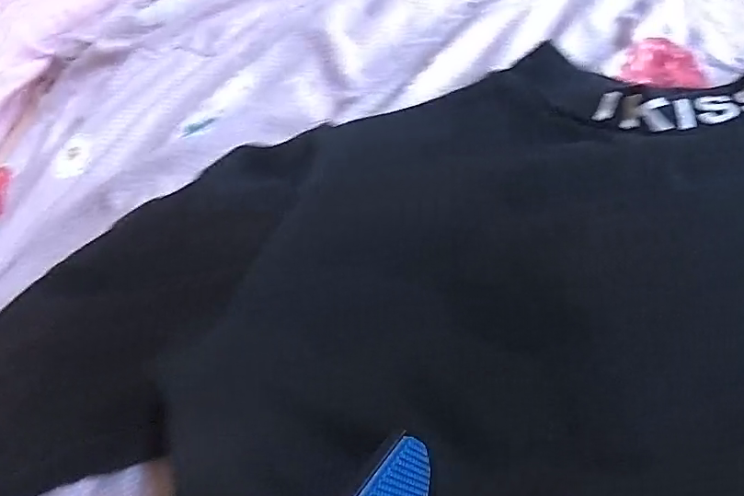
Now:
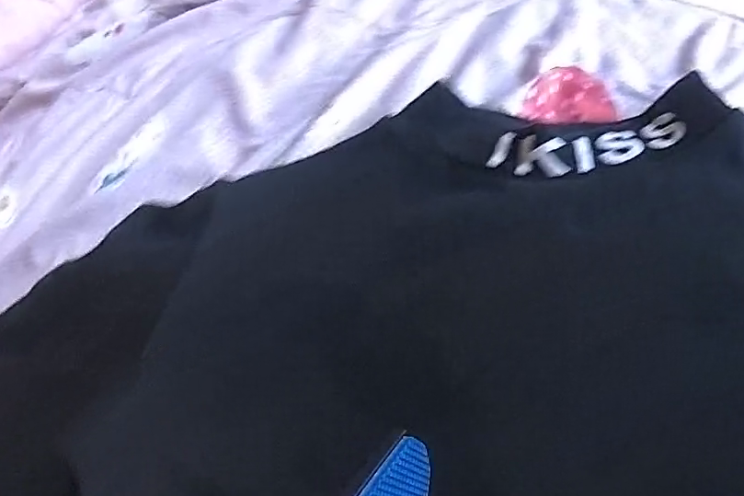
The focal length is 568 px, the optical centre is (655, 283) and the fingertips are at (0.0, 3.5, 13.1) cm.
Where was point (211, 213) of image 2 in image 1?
[314, 155]
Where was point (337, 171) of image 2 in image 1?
[449, 118]
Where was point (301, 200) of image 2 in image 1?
[411, 143]
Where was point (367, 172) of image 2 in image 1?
[478, 120]
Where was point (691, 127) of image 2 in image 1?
out of view
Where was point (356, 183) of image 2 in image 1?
[468, 130]
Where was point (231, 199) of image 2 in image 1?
[335, 142]
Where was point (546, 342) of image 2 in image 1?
[659, 275]
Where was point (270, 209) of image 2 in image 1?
[379, 151]
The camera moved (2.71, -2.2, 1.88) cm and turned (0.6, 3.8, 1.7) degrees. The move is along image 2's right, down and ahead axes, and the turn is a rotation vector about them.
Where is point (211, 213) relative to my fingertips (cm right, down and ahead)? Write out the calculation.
In image 1: (314, 155)
Lens distortion: too large to triangulate
Estimated depth ≈ 20.5 cm
Right of the camera ≈ -20.9 cm
Down from the camera ≈ -3.2 cm
Offset = (right, down, depth) - fingertips = (-20.9, -3.2, 20.5) - (0.0, 3.5, 13.1) = (-20.9, -6.7, 7.4) cm
Between the fingers? no
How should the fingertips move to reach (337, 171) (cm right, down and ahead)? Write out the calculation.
In image 1: (449, 118)
Lens distortion: too large to triangulate
Estimated depth ≈ 23.2 cm
Right of the camera ≈ -14.8 cm
Down from the camera ≈ -5.2 cm
Offset = (right, down, depth) - fingertips = (-14.8, -5.2, 23.2) - (0.0, 3.5, 13.1) = (-14.8, -8.7, 10.1) cm
Between the fingers? no
